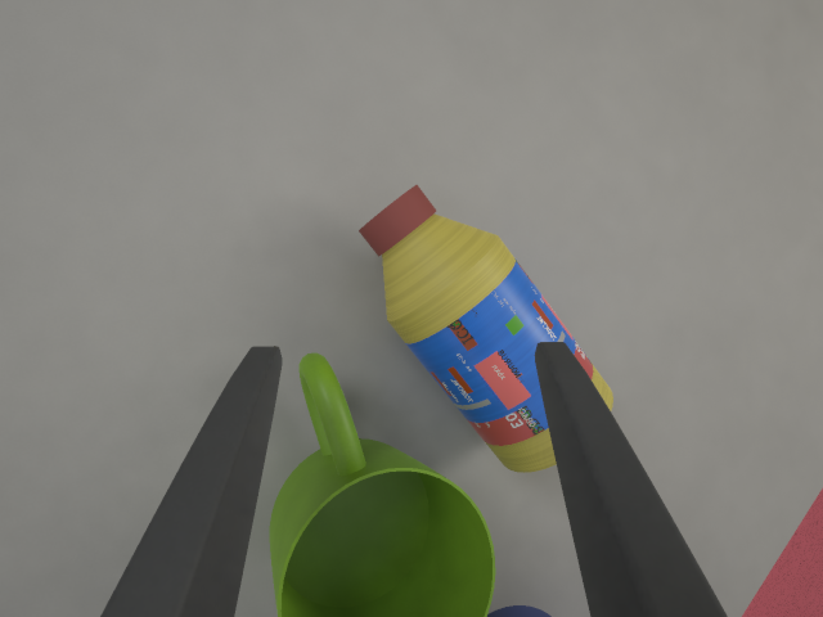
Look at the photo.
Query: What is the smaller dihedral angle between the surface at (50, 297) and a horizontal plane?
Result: approximately 0°
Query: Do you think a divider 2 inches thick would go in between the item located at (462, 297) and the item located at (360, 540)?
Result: nope
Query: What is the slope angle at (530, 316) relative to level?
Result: approximately 16°
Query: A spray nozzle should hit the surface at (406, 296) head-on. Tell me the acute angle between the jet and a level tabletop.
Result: approximately 25°
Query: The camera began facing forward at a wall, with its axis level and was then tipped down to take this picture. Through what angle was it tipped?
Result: approximately 70°
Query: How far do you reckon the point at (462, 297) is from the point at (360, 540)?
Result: approximately 5 inches
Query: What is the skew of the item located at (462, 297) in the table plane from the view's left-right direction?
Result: approximately 50°
